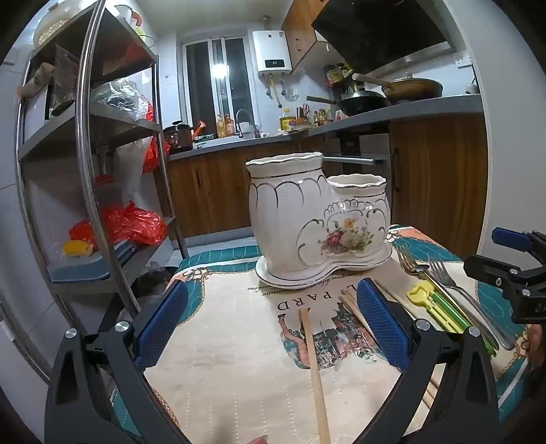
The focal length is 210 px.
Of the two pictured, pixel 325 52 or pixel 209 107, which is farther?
pixel 209 107

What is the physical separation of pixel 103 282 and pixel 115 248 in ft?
0.339

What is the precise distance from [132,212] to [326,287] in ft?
2.160

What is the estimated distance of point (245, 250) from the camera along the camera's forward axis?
0.332m

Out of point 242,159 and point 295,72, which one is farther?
point 295,72

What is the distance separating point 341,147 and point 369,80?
0.387 m

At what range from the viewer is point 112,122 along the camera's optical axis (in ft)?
1.375

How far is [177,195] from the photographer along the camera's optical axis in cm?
155.9

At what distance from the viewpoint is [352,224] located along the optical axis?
215 millimetres

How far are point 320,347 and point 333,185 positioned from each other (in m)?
0.165

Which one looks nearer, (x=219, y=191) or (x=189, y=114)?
(x=219, y=191)

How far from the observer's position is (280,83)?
1855 millimetres

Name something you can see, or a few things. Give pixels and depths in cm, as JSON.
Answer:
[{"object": "grey counter", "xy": [392, 116], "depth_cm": 51.8}, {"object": "metal shelf rack", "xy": [102, 137], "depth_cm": 55.5}]

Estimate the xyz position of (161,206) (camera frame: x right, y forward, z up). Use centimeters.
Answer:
(-89.9, 157.0, 14.1)

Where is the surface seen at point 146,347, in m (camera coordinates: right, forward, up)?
(-0.047, 0.059, -0.047)

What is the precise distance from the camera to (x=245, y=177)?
1.608 meters

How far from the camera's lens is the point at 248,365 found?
147mm

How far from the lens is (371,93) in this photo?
943 millimetres
